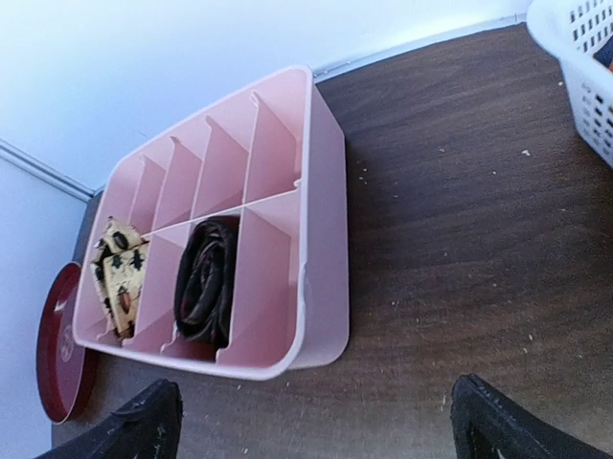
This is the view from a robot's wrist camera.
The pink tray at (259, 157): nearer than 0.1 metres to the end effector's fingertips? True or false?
false

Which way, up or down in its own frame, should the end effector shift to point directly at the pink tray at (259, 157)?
up

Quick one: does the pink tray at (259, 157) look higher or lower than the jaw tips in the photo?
higher

